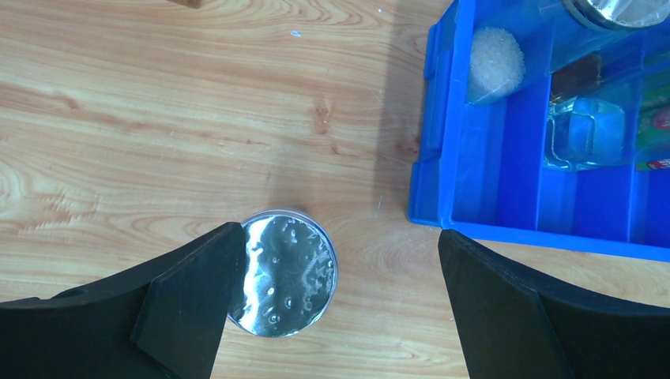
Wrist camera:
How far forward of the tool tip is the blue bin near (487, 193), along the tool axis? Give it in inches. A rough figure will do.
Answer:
5 in along the approach axis.
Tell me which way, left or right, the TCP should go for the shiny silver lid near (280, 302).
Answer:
Easy: left.
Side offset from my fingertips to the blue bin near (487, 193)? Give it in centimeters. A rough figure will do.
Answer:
Estimate: 14 cm right.
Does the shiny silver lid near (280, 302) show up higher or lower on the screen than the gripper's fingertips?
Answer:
In the frame, the shiny silver lid near (280, 302) appears lower than the gripper's fingertips.
